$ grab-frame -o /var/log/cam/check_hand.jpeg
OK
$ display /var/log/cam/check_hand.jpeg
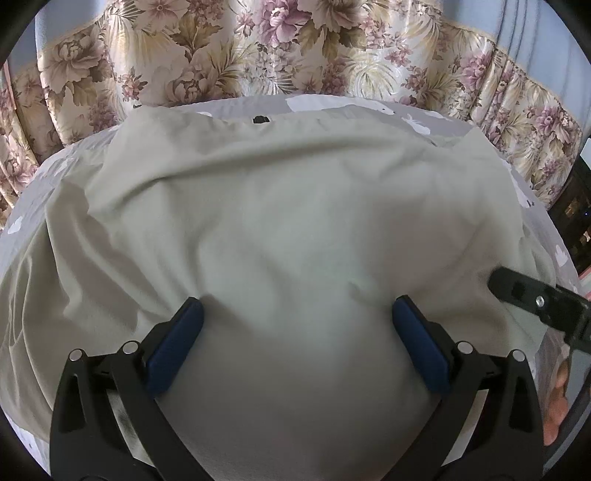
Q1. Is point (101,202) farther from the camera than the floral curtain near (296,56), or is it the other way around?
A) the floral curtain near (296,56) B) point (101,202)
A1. A

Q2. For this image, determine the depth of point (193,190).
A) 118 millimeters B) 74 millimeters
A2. A

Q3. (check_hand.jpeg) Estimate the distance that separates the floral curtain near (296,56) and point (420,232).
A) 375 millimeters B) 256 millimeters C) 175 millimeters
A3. A

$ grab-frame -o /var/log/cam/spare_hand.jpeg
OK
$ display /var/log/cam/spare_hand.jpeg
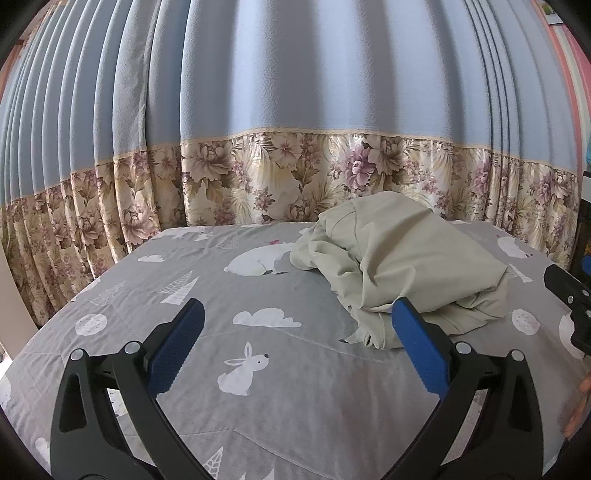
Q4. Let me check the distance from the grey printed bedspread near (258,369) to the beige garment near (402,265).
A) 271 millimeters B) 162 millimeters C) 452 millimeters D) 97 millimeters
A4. B

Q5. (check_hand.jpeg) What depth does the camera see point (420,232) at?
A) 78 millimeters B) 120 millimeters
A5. B

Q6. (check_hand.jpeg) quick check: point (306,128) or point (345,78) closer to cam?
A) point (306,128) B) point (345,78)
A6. A

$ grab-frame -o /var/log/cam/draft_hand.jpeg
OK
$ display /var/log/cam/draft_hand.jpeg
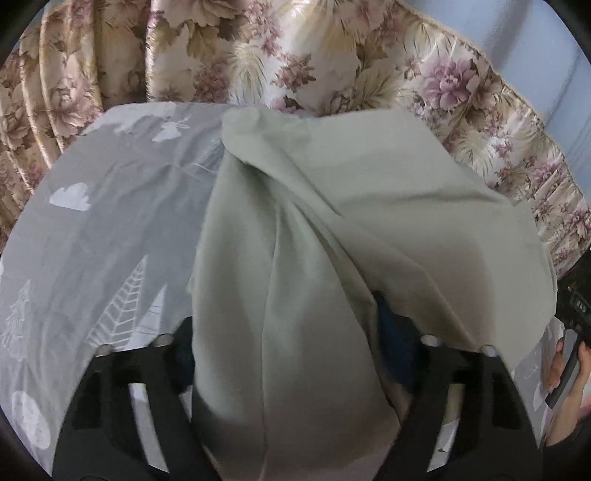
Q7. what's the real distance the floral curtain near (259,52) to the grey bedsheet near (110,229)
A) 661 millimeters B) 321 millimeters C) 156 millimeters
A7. B

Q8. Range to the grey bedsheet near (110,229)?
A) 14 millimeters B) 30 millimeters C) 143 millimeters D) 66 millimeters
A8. C

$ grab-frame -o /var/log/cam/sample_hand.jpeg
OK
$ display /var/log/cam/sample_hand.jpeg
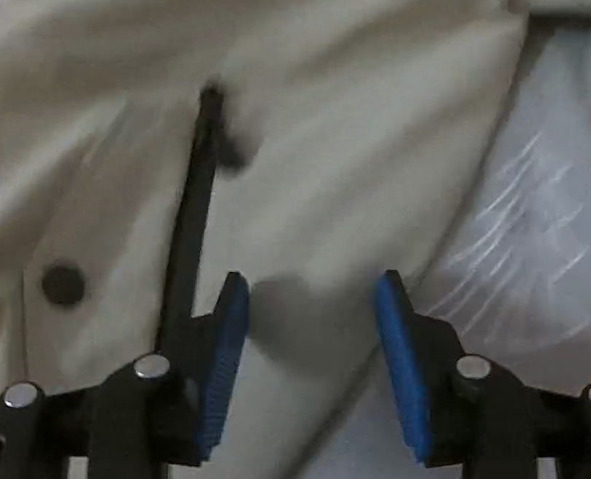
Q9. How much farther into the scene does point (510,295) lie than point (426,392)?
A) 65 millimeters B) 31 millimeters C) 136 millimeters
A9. B

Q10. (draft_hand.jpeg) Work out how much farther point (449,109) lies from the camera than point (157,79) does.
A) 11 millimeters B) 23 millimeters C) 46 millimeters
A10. C

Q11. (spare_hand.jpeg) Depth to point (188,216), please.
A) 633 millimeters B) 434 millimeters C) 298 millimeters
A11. A

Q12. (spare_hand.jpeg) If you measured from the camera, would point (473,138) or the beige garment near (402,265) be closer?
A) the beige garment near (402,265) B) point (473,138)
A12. A

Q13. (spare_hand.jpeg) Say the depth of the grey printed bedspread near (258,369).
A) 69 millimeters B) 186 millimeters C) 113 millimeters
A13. B

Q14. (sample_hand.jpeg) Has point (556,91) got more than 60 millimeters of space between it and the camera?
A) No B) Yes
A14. B

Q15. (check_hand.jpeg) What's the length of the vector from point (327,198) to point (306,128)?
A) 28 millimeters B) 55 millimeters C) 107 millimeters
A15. B

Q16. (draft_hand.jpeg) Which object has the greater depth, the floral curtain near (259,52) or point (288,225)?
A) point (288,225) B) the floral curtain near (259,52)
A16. B

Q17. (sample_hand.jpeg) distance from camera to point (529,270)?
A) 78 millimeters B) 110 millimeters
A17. B

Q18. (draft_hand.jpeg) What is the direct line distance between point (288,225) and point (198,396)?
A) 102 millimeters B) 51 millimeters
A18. A

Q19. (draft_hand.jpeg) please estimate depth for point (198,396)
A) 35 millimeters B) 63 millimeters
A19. B

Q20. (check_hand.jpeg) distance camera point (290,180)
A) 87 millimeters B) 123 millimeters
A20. B

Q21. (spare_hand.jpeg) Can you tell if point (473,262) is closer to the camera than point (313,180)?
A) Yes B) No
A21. A

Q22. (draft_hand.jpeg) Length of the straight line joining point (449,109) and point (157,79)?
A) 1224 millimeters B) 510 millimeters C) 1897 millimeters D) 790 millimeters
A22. B

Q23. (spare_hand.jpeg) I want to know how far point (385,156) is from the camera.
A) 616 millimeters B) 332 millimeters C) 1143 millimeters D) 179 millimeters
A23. A

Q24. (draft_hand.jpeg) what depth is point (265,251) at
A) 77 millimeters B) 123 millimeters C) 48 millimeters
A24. B

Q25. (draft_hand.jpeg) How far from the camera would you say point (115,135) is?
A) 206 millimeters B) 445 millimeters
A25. A

